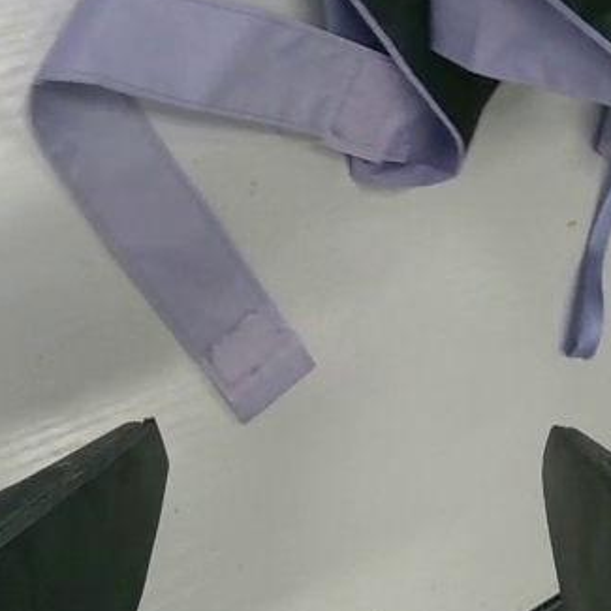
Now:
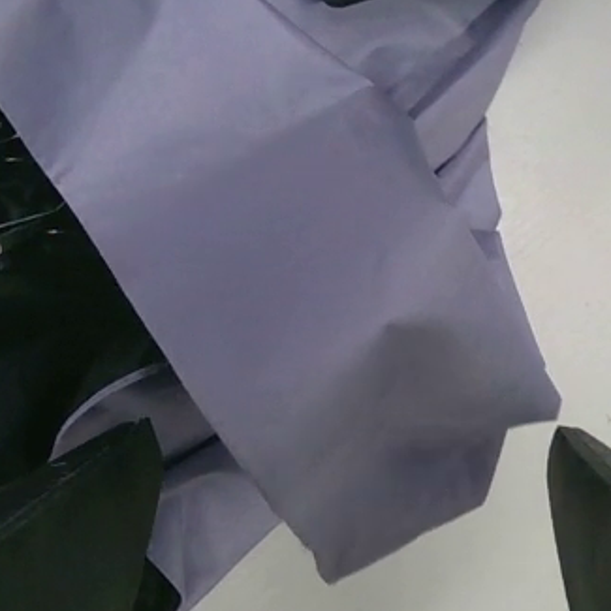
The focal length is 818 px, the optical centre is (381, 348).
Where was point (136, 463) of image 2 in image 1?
on the gripper
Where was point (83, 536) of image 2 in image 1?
on the gripper
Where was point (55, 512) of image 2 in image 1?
on the gripper
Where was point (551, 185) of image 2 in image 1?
out of view
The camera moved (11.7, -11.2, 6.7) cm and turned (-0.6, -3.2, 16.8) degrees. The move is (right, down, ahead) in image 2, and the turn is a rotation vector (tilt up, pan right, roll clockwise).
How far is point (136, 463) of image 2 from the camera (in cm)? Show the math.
Same point in image 1: it moves with the camera, so can't triangulate
Depth: about 13.5 cm
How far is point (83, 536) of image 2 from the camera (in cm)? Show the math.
Same point in image 1: it moves with the camera, so can't triangulate
Depth: about 11.2 cm
